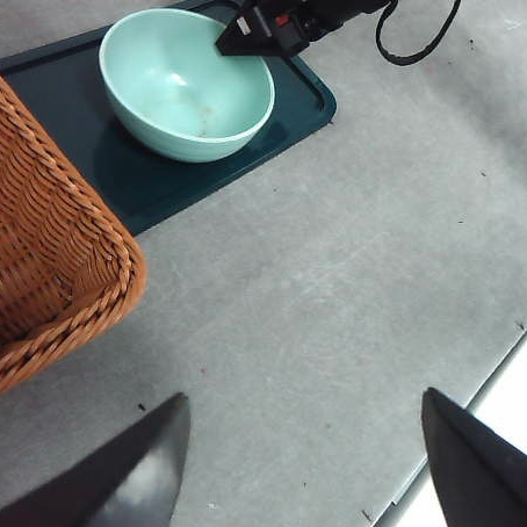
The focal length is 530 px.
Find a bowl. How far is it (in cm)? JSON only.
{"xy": [195, 103], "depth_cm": 43.0}
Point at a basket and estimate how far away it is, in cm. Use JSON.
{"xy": [56, 261], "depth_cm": 32.2}
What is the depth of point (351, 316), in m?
0.402
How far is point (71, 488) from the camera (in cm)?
8.2
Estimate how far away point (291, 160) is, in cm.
44.9
